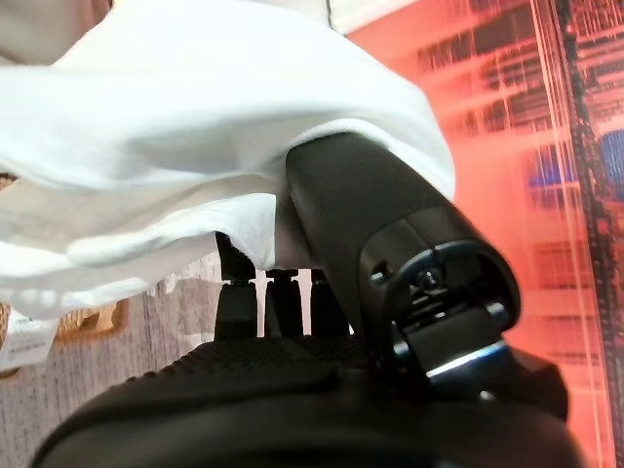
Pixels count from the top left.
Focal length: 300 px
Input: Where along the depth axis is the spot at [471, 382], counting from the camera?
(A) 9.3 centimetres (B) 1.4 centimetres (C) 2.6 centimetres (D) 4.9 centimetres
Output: D
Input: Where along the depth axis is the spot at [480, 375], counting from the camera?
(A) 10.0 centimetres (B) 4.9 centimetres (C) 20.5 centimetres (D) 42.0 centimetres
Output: B
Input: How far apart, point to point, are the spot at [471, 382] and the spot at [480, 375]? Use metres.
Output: 0.002 metres
